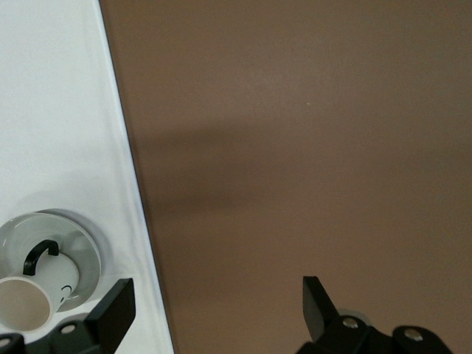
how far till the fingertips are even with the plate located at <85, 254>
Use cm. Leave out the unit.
31.4
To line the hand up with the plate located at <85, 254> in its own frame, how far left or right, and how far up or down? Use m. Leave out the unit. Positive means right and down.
-0.247, 0.108
